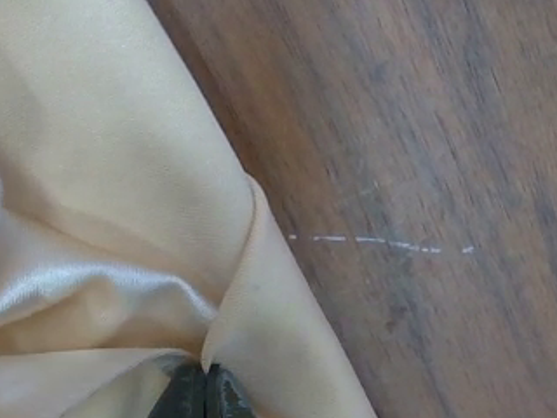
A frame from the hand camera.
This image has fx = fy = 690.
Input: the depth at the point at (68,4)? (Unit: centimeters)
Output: I'd say 13.0 cm.
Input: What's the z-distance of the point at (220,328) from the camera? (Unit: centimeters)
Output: 13.9 cm.
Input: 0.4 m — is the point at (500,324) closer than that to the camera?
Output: Yep.
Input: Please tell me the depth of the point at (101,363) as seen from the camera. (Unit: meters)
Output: Its depth is about 0.139 m.
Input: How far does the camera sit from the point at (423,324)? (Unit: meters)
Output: I'd estimate 0.154 m.
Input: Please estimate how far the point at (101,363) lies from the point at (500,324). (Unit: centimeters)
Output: 8.8 cm or so.
